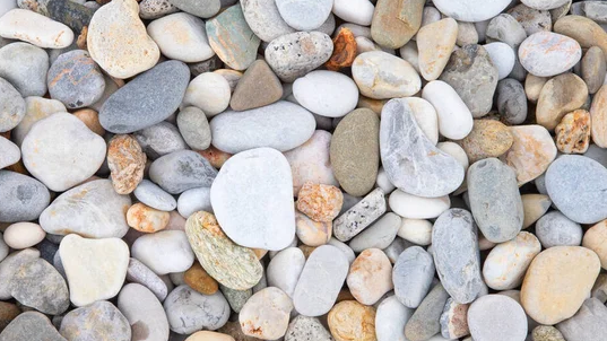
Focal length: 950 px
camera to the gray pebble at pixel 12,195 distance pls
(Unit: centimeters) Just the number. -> 42.8
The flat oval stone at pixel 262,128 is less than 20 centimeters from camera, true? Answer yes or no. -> no
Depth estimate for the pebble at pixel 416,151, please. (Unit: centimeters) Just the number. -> 43.3
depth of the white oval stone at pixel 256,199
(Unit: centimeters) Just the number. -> 42.9
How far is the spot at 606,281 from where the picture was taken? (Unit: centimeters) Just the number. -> 43.5
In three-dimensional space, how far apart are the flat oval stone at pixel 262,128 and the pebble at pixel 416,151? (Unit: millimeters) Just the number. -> 72
